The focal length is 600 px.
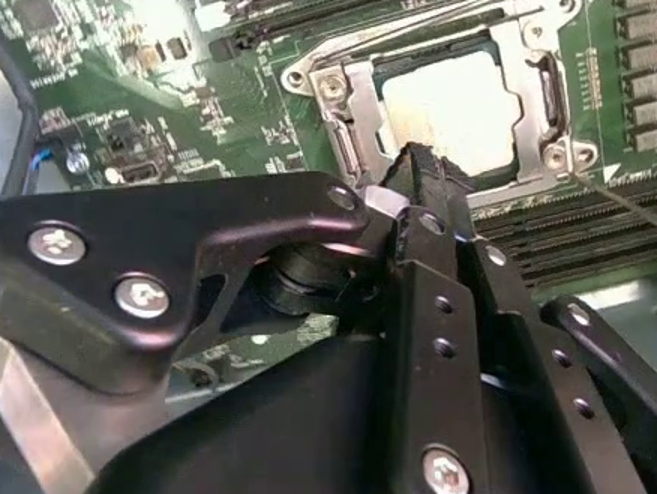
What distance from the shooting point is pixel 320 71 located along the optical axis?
0.647ft

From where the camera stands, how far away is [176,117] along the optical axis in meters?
0.22

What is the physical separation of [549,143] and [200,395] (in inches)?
7.18

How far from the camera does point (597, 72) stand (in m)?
0.20

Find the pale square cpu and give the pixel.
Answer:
[453,107]

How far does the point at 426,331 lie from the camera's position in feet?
0.27

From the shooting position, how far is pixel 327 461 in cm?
6.7

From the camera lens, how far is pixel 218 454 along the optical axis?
6.3 cm

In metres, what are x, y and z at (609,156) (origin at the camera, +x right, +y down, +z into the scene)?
(0.105, -0.034, 0.212)

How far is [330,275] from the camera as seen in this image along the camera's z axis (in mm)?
110

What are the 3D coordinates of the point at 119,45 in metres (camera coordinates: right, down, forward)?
(-0.070, -0.068, 0.203)

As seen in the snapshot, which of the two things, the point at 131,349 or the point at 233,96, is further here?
the point at 233,96

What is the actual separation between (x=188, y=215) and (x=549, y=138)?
160 millimetres

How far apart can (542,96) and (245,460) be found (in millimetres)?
171

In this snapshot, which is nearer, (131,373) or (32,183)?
(131,373)

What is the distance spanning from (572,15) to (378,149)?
0.258ft

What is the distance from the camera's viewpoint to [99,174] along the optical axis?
22.9 centimetres

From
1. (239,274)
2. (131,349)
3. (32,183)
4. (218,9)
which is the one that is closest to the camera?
(131,349)

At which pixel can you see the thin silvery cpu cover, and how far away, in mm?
(549,101), 196 mm
